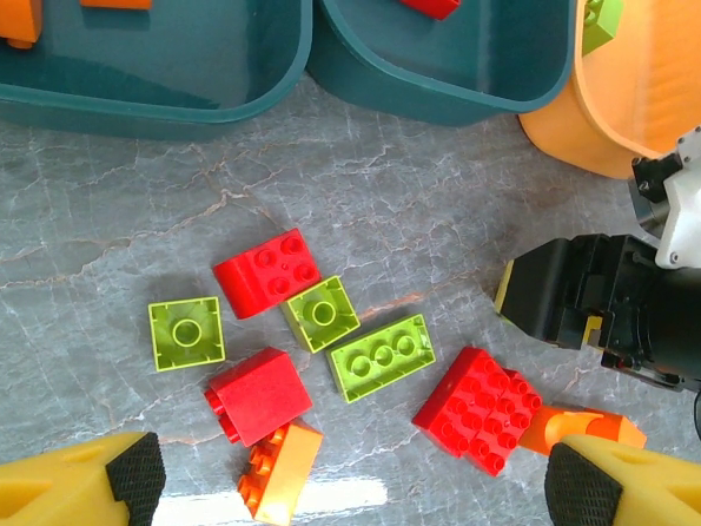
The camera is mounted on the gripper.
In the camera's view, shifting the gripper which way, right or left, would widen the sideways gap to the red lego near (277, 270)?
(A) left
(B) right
B
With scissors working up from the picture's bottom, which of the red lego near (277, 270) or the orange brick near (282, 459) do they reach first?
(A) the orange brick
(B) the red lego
A
